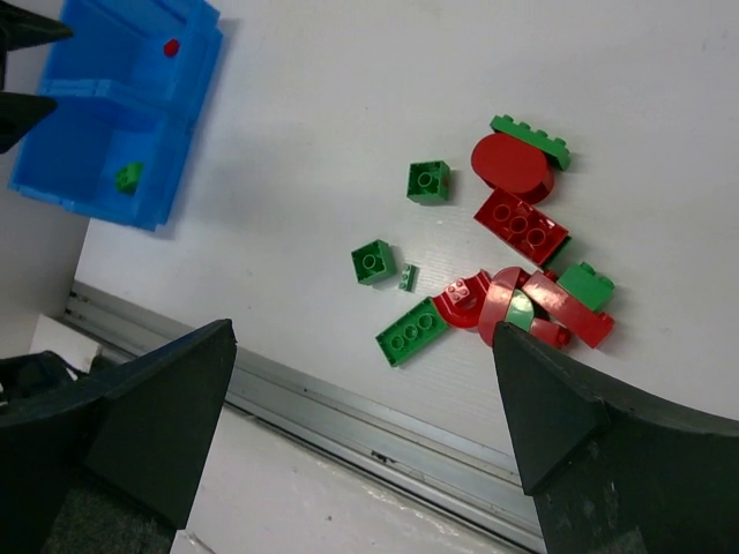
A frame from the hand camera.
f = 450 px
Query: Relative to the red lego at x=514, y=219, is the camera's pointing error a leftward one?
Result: yes
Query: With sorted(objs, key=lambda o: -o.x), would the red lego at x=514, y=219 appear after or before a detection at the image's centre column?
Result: before
